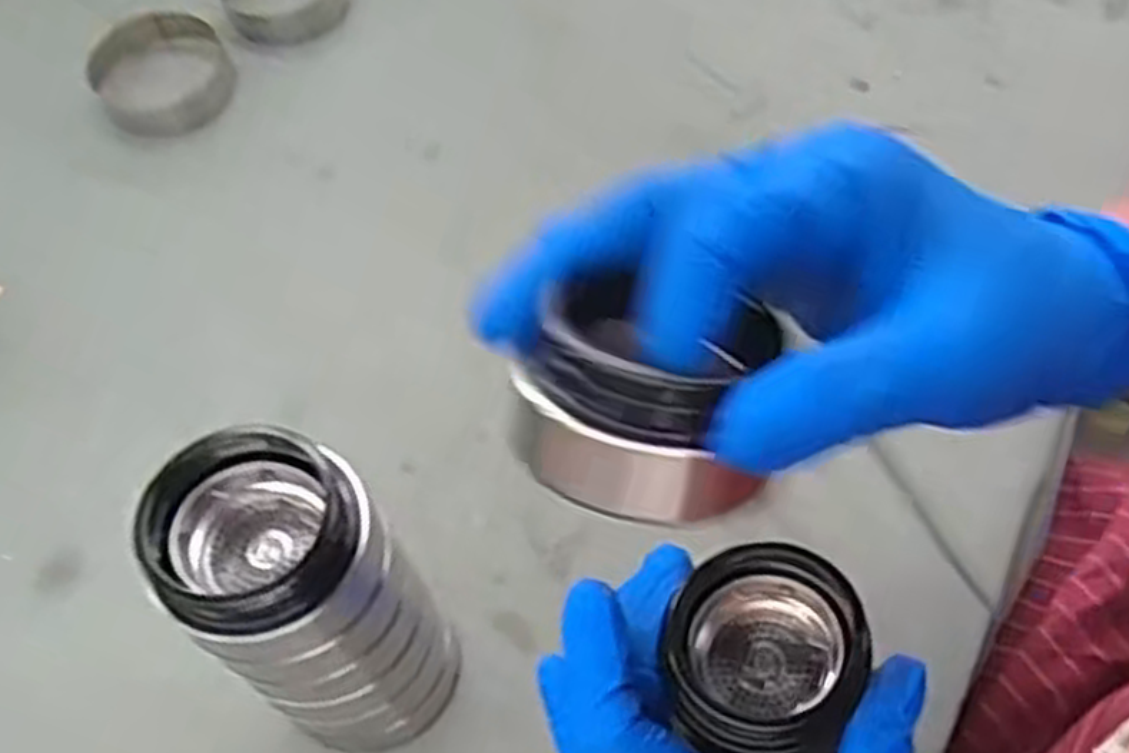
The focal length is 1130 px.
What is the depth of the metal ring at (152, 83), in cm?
56.3
